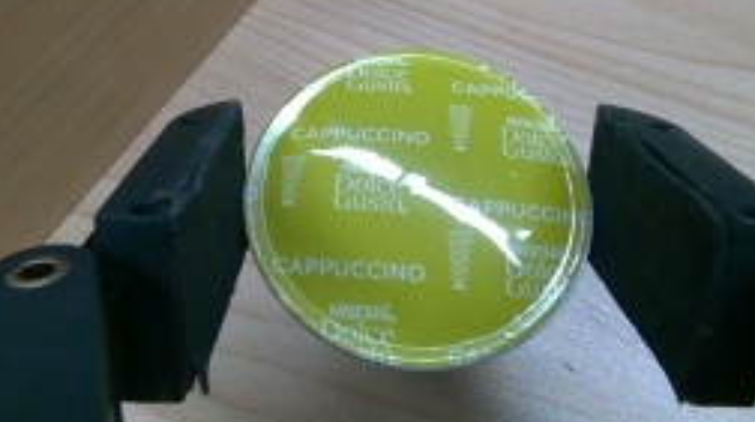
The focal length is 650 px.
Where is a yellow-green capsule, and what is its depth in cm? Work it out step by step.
Position in the image: (414, 208)
Edge pixels: (250, 168), (581, 251)
Apparent size = sqrt((581 - 250)**2 + (251 - 168)**2) = 341 px
Physical size ~ 4.5 cm
Distance from the camera = focal length * physical size / apparent size = 650 * 4.5 / 341 = 8.6 cm
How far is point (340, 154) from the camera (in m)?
0.089
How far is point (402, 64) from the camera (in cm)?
9.4
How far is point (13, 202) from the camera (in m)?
0.142
